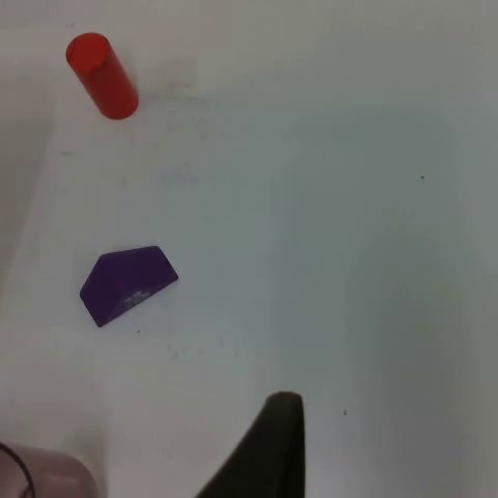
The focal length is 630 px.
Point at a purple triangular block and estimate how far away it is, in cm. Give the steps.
Pixel: (126, 277)
Edge pixels: (84, 302), (162, 253)
Size in pixels = √((162 − 84)² + (302 − 253)²) = 92 px
Actual size ≈ 5.8 cm
Distance from the camera = focal length × actual size / size in pixels = 630 × 5.8 / 92 = 39.7 cm
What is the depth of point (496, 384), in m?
0.392
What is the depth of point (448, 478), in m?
0.373
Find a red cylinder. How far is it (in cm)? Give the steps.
Pixel: (93, 61)
Edge pixels: (79, 35), (125, 118)
Size in pixels = √((125 − 79)² + (118 − 35)²) = 95 px
Actual size ≈ 6.4 cm
Distance from the camera = focal length × actual size / size in pixels = 630 × 6.4 / 95 = 42.4 cm
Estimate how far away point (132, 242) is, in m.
0.429
